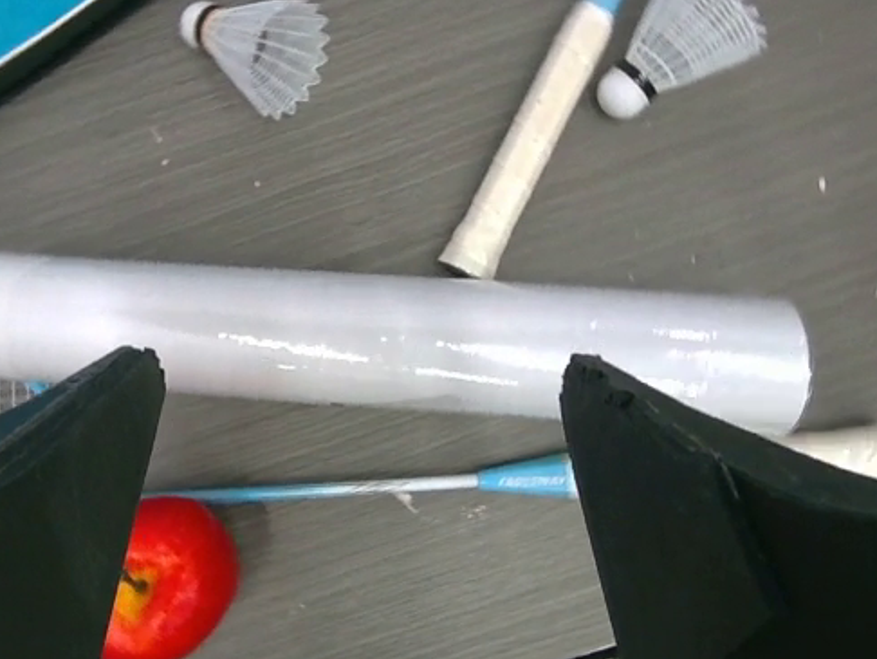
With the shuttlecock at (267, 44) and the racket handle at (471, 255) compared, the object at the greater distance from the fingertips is the shuttlecock.
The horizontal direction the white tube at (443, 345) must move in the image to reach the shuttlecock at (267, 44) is left.
